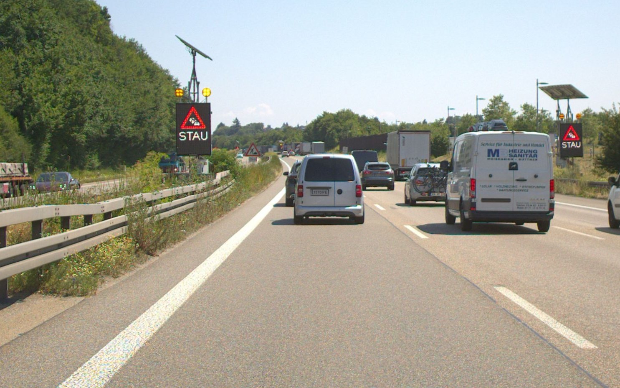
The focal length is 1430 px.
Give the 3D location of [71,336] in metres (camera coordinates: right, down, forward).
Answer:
(-2.09, 1.24, 12.61)

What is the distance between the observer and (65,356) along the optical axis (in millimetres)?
11362

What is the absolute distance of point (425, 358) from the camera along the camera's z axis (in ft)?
36.6

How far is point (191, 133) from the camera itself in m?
56.3

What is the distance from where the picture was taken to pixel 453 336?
1264 centimetres

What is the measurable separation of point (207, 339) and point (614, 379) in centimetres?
377

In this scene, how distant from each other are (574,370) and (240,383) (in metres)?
2.52

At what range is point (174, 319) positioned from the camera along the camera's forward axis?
553 inches

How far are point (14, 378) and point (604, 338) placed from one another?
17.3 feet

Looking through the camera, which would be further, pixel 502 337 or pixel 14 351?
pixel 502 337

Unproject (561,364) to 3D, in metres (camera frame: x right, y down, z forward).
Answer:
(1.93, 1.29, 10.92)

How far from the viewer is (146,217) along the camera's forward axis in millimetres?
23012

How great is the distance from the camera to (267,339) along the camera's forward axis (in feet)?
40.8

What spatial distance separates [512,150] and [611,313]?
16305 mm

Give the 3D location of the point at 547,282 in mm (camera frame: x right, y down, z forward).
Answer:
(3061, 1134, 18399)

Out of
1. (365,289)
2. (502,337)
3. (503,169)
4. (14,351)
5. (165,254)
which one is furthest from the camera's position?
(503,169)

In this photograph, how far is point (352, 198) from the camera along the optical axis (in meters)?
34.7

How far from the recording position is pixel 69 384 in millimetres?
9869

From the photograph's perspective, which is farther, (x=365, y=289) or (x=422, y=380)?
(x=365, y=289)

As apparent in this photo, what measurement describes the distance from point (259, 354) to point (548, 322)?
11.7 ft

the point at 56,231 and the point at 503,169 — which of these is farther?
the point at 503,169

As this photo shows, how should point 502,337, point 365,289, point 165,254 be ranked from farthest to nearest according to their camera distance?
1. point 165,254
2. point 365,289
3. point 502,337

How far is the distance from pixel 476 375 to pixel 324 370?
1.13 m
